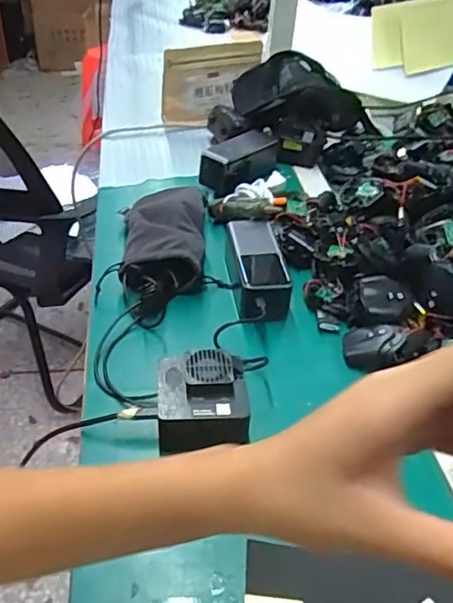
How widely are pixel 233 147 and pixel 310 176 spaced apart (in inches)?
5.75

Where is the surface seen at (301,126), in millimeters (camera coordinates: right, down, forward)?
(114, -274, 885)

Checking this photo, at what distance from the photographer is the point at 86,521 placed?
27.0cm

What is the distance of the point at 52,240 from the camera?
3.799 feet

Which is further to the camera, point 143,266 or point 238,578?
point 143,266

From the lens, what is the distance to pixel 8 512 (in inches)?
11.33

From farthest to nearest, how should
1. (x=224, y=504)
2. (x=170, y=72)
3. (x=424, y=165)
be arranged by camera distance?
(x=170, y=72) → (x=424, y=165) → (x=224, y=504)

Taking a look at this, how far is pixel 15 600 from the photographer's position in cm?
101.7

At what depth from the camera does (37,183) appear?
1022mm

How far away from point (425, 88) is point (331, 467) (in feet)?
3.250

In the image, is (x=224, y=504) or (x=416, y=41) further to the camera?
(x=416, y=41)

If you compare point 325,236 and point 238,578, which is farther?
point 325,236

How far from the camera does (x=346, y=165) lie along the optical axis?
89.7 cm

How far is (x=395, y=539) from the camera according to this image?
0.189 m

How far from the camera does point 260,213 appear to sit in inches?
26.43

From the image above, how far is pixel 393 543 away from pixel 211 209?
592 mm

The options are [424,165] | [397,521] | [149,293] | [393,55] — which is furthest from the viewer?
[393,55]

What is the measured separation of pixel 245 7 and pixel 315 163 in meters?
0.821

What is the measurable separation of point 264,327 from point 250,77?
1.725ft

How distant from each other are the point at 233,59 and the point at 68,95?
6.457 ft

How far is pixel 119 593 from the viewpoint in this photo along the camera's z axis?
15.17 inches

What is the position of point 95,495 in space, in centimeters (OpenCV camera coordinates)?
(-6.5, 9.6, 26.9)

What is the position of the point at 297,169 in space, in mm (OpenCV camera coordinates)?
(107, -206, 877)
